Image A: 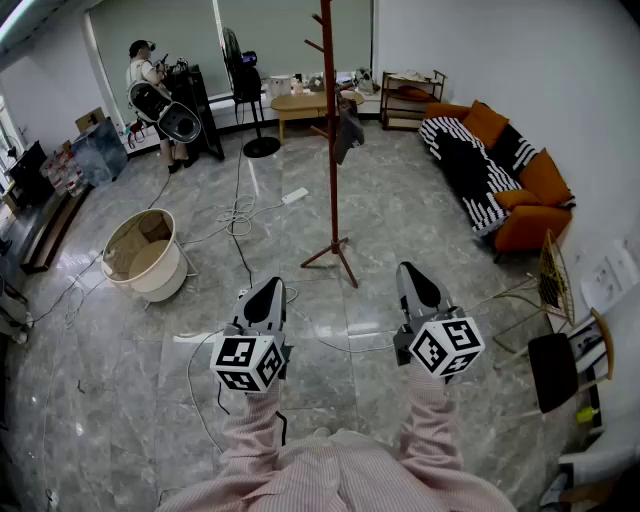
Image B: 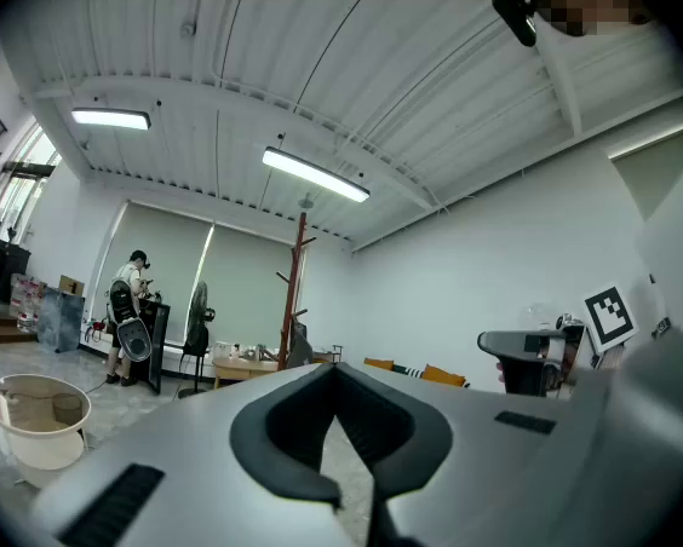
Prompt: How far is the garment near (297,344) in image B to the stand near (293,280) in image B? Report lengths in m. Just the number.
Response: 0.31

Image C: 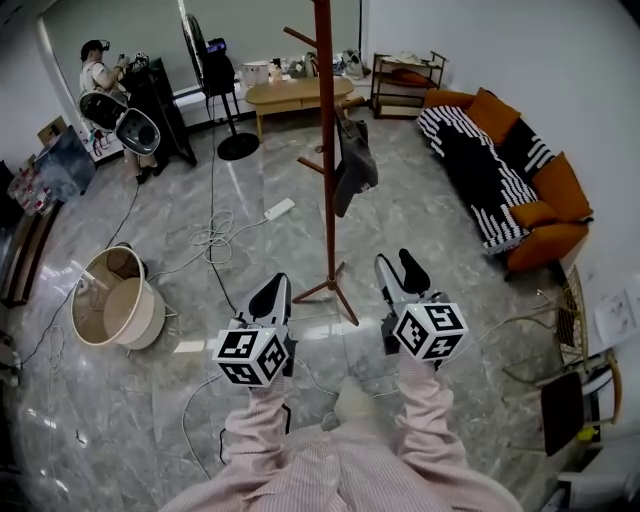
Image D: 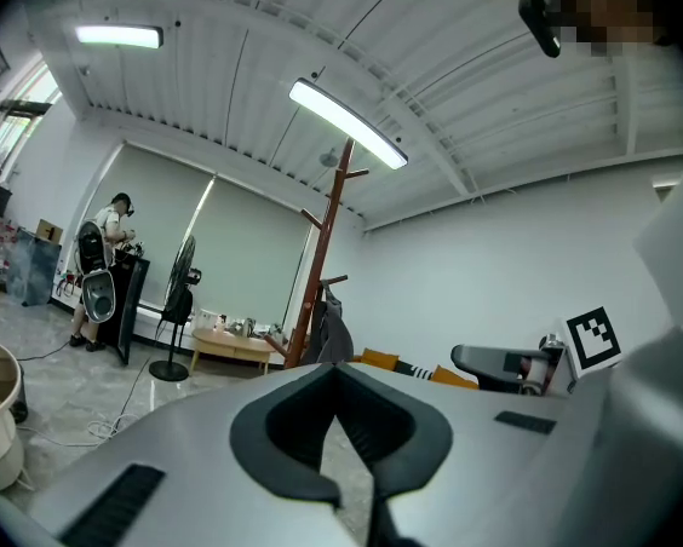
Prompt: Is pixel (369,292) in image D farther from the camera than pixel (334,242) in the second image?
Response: No.

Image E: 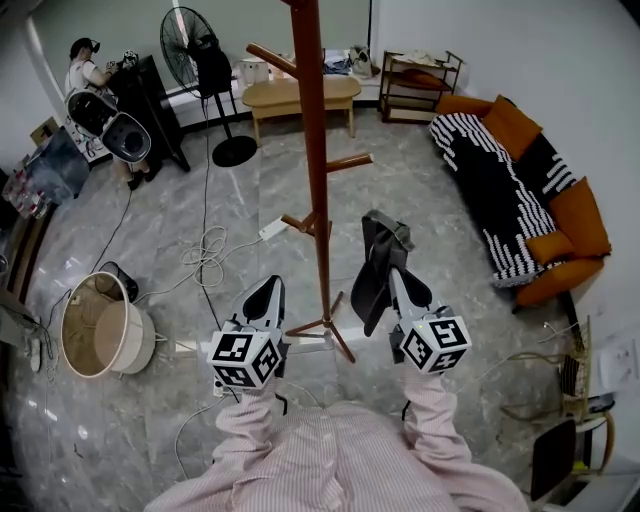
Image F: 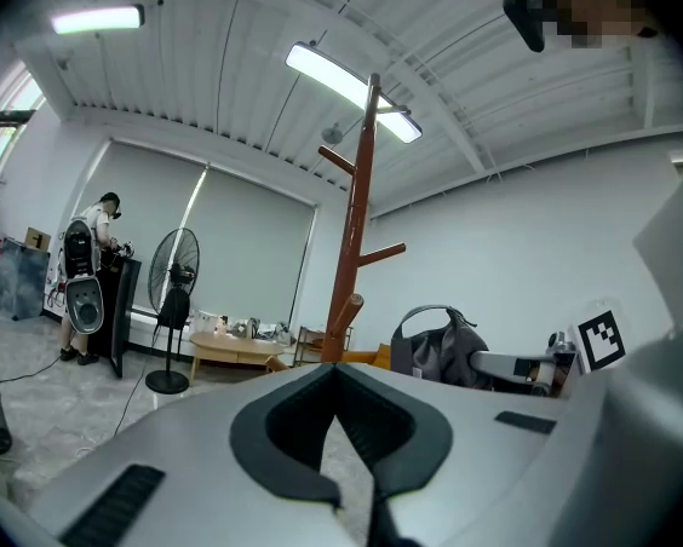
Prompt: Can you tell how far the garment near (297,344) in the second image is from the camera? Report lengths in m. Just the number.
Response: 0.74

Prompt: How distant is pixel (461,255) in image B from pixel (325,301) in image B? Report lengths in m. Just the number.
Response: 2.35

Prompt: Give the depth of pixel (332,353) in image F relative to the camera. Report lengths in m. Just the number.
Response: 0.25

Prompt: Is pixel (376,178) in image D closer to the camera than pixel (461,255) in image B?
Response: No.

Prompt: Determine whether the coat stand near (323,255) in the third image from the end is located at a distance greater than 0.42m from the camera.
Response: Yes.

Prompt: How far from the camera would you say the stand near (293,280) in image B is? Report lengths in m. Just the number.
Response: 0.89

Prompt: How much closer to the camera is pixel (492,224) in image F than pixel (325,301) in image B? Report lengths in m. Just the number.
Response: 1.76

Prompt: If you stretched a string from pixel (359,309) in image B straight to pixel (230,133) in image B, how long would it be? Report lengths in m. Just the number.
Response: 3.21

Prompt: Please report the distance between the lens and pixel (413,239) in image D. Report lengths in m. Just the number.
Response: 2.57

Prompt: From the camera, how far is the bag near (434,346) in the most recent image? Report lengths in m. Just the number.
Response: 0.25

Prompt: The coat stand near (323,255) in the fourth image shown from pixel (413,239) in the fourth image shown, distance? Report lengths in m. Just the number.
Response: 2.37

